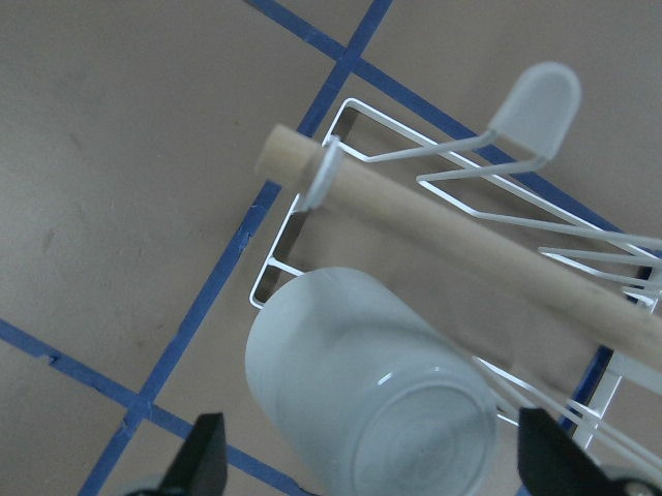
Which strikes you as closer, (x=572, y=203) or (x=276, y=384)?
(x=276, y=384)

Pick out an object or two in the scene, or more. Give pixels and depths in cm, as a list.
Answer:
- white rack (537,102): 13.2 cm
- grey cup (372,393): 13.2 cm

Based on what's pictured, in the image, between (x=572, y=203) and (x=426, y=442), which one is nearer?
(x=426, y=442)

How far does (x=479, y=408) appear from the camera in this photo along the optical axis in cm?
13.9

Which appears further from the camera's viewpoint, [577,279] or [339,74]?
[339,74]

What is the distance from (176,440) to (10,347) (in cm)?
10.9

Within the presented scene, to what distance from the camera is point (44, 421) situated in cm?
27.9

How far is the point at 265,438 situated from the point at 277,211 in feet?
0.45

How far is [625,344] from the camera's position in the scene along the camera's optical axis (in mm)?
120

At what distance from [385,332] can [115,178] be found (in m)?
0.20

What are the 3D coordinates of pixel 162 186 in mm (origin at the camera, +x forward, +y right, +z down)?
(279, -99, -36)

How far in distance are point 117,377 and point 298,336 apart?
169 millimetres

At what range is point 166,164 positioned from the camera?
0.28 m

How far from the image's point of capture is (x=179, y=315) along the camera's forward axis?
28.3 cm

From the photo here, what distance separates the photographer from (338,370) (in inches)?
5.62

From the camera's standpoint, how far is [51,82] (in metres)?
0.27

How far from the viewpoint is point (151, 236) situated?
0.917 ft

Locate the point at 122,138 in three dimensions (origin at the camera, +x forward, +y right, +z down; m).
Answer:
(0.276, -0.121, -0.063)
